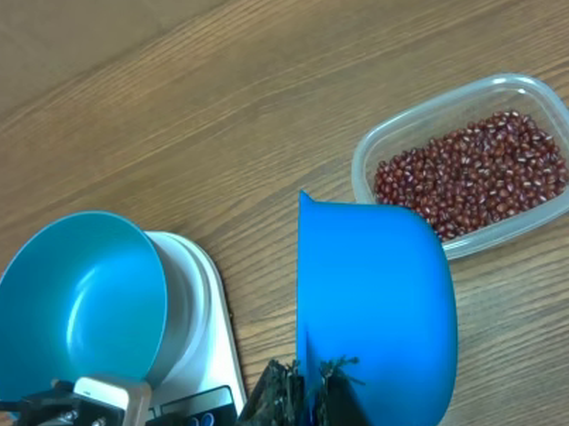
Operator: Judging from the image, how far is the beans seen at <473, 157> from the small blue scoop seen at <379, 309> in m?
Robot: 0.292 m
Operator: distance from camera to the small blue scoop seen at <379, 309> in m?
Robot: 0.095 m
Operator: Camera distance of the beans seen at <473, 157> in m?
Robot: 0.349 m
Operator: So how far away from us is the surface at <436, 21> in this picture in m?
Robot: 0.451 m
